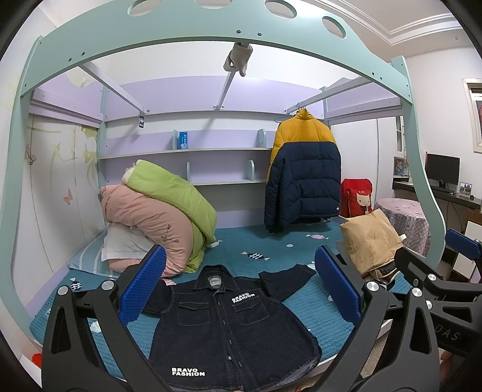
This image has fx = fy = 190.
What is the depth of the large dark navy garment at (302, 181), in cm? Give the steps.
Actual size ≈ 53.4 cm
Edges: (302, 141), (302, 219)
Size in the image = 219 - 141 = 78 px
Distance = focal length * actual size / size in the image = 190 * 53.4 / 78 = 130.1 cm
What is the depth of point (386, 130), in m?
1.575
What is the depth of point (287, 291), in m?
0.701
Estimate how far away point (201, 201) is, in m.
1.096
